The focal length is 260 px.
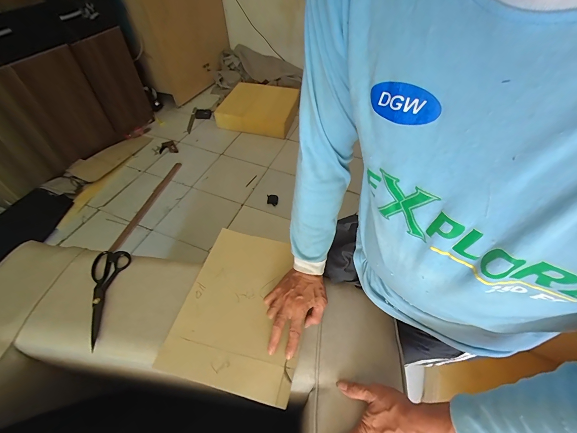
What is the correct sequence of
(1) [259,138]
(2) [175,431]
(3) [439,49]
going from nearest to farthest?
(3) [439,49]
(2) [175,431]
(1) [259,138]

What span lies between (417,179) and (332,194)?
223 mm

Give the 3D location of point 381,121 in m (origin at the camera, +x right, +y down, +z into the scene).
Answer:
(0.081, -0.083, 0.229)

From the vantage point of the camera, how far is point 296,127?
88.29 inches

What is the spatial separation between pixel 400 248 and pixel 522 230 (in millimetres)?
125

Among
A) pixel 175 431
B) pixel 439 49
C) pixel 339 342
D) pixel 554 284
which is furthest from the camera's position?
pixel 175 431

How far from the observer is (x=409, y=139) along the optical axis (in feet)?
0.71

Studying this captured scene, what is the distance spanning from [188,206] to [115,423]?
115.5 centimetres

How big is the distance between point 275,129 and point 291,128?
5.87 inches

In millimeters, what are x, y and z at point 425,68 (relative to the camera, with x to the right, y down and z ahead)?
(95, -103, 183)

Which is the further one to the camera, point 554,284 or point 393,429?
point 393,429

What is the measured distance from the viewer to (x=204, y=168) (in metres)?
1.83

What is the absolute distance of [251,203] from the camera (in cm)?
166.5

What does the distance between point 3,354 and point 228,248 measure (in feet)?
1.51

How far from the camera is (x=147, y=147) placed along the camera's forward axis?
6.346 feet

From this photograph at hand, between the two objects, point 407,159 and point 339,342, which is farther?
point 339,342

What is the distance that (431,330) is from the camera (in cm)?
44.8

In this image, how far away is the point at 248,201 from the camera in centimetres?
166.9

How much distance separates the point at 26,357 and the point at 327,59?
0.79 metres

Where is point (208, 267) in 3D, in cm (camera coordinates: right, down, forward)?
(-18.2, 11.6, 60.1)

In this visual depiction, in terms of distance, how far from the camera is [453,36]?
163 millimetres

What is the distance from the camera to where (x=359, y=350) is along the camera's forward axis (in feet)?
1.68

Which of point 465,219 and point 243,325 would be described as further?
point 243,325
